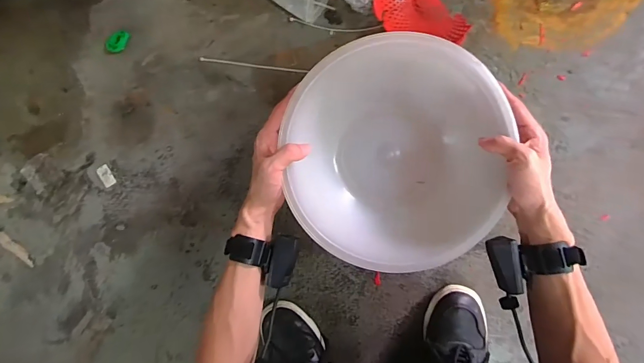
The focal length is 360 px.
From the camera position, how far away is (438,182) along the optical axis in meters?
0.541

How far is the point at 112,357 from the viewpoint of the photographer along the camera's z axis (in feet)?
2.364

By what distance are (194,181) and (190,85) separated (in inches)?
6.86

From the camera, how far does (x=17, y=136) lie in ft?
2.281

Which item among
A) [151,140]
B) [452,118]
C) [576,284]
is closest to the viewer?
[576,284]

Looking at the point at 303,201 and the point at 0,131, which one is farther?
the point at 0,131

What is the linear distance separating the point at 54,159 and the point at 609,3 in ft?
3.279

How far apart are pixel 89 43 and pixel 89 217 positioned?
1.063 feet

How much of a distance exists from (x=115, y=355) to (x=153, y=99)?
51.6cm

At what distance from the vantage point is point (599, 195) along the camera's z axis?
1.953ft

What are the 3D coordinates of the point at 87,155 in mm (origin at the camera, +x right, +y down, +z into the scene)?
(-439, -48, 671)

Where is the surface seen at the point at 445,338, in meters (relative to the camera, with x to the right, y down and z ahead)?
(0.207, 0.263, 0.599)

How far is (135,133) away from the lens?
0.664m

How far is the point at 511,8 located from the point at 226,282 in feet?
1.978

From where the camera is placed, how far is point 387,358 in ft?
2.185

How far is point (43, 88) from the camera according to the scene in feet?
2.228

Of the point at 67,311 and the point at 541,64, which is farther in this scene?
the point at 67,311

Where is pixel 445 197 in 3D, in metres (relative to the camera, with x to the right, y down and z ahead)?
(0.187, 0.024, 0.540)

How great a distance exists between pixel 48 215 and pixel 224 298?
0.477 meters

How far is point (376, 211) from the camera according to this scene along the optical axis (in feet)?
1.877

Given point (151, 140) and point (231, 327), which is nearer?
point (231, 327)

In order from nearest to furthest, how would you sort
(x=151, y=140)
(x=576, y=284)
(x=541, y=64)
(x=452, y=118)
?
(x=576, y=284), (x=452, y=118), (x=541, y=64), (x=151, y=140)

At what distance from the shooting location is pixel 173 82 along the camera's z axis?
0.649 metres
